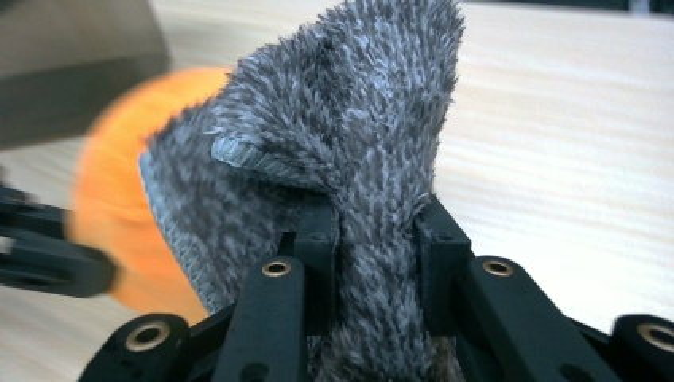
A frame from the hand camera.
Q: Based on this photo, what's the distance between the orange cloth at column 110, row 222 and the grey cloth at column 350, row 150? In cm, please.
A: Estimated: 10.8 cm.
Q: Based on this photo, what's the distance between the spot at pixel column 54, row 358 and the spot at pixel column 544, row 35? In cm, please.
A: Estimated: 45.2 cm.
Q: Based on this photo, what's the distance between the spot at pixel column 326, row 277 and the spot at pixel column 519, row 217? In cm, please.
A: Estimated: 17.9 cm.
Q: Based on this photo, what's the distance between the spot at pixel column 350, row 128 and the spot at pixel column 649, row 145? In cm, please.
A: Estimated: 26.4 cm.
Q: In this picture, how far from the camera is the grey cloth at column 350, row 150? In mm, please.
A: 88 mm from the camera.
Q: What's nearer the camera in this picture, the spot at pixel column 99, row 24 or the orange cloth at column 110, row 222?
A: That would be the orange cloth at column 110, row 222.
